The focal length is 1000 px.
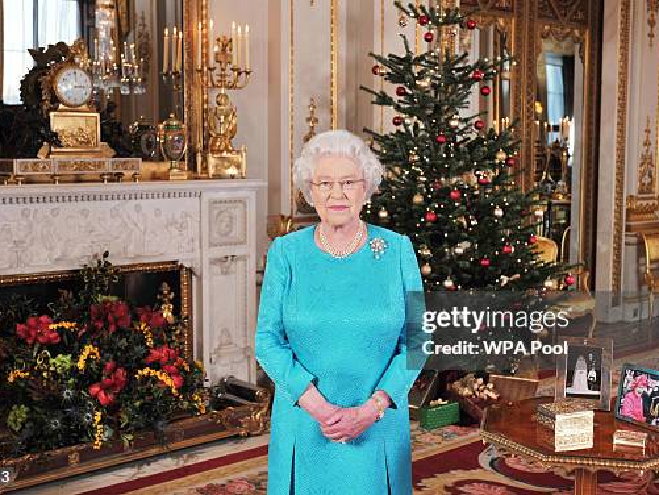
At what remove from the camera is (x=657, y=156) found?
9751mm

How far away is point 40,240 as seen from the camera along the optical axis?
16.6ft

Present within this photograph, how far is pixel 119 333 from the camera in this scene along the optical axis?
206 inches

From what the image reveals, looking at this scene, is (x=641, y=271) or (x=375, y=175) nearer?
(x=375, y=175)

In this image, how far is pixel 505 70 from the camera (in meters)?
8.53

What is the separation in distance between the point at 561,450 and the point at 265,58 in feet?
12.8

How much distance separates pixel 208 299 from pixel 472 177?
173cm

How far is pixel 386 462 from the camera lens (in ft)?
9.51

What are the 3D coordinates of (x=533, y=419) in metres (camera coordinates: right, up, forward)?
(0.75, -0.63, 3.68)

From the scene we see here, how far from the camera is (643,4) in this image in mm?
9432

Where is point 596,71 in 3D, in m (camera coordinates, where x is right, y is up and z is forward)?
(2.51, 1.65, 9.40)

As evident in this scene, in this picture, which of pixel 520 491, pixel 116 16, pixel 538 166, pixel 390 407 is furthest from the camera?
pixel 538 166

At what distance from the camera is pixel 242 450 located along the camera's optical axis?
5.36m

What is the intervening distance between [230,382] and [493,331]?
177 cm

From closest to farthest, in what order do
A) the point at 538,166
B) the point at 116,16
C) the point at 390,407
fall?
the point at 390,407 → the point at 116,16 → the point at 538,166

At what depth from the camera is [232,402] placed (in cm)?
579

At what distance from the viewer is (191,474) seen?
495 centimetres

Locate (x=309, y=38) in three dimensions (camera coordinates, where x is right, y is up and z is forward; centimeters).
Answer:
(-13, 139, 668)

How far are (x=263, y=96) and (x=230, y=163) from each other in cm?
74

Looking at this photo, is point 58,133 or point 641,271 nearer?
point 58,133

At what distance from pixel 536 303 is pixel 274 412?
137 inches

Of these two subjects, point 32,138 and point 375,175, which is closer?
point 375,175

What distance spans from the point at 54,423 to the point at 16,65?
1.91m
